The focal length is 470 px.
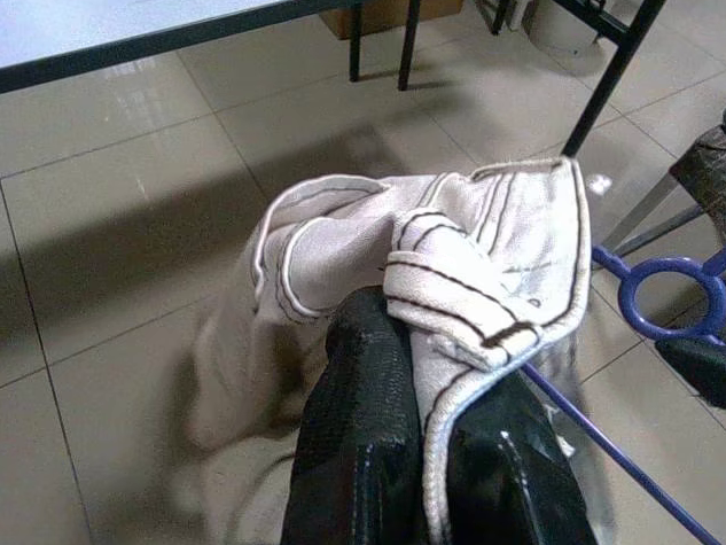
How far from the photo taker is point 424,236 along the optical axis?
80 millimetres

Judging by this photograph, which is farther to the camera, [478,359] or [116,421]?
[116,421]

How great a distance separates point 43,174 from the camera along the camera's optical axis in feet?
3.494

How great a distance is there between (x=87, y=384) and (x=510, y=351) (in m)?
0.990

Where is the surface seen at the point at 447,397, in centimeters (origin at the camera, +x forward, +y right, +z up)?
(6.1, 1.1, -1.7)

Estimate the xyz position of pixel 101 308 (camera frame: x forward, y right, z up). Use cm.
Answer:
(93.1, -52.7, -7.2)

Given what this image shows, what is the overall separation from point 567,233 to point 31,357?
3.448 ft

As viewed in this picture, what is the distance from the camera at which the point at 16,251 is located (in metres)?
0.969

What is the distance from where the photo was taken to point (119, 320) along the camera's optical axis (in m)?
0.924

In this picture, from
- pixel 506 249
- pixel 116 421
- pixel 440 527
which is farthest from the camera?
pixel 116 421

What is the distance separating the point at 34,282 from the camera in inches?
37.13

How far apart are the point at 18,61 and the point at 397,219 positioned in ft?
1.012

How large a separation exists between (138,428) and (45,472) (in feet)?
0.529

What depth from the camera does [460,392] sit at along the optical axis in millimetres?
61

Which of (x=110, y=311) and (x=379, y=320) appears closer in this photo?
(x=379, y=320)

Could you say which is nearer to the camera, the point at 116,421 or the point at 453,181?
the point at 453,181

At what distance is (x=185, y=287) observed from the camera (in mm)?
959

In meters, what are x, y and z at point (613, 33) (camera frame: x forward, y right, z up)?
(0.766, 0.419, 0.401)

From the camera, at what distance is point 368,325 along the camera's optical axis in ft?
0.235

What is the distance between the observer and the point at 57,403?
2.798 feet

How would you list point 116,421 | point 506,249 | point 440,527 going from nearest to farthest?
point 440,527
point 506,249
point 116,421

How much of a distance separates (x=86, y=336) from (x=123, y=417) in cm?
18.2
